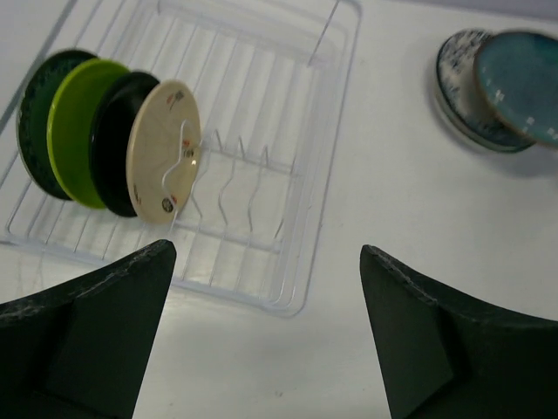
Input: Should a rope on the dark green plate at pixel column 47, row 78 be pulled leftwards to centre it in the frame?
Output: no
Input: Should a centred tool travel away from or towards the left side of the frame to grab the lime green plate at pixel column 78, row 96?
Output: towards
